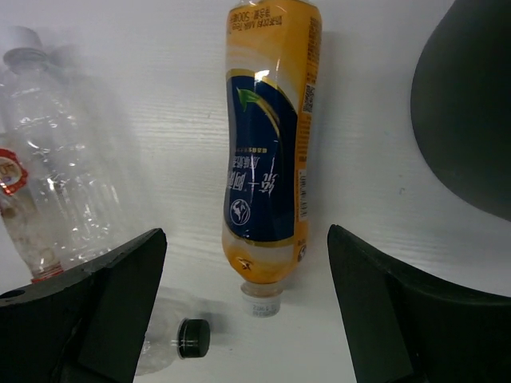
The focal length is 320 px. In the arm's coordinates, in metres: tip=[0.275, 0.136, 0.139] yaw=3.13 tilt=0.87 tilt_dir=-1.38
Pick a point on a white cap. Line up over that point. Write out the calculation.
White cap: pixel (259, 307)
Spot straight below the gripper: (269, 221)
Gap right in the image ≈ -0.012 m
Gap up in the image ≈ -0.066 m
Image right, in the arm's axes = (cos(yaw), sin(yaw)) = (cos(3.13), sin(3.13)) = (-1.000, 0.012)
Image up, in the arm's axes = (-sin(yaw), cos(yaw)) = (-0.012, -1.000)
Move = gap right × image right + gap up × image up = -0.012 × (-1.000, 0.012) + (-0.066) × (-0.012, -1.000) = (0.013, 0.066) m
Target = tip + move = (0.275, 0.136) + (0.013, 0.066) = (0.288, 0.202) m
Distance to move = √(0.013² + 0.066²) = 0.067 m
Already lined up (within 0.02 m)? 0.067 ≥ 0.02, so no
